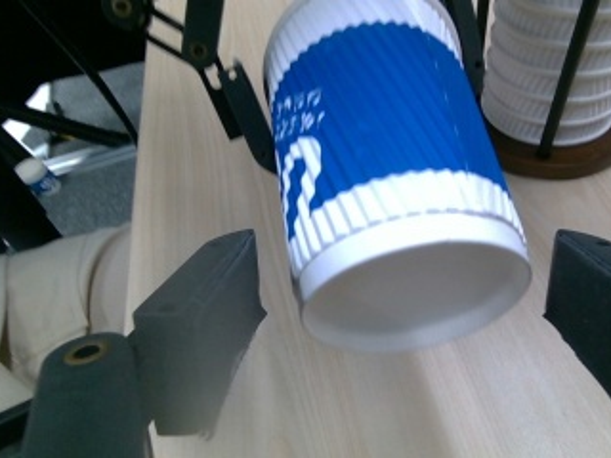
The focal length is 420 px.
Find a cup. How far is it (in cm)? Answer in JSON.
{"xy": [411, 271], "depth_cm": 9.3}
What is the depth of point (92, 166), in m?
1.236
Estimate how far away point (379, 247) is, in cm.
8.6
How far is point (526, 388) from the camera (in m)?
0.179
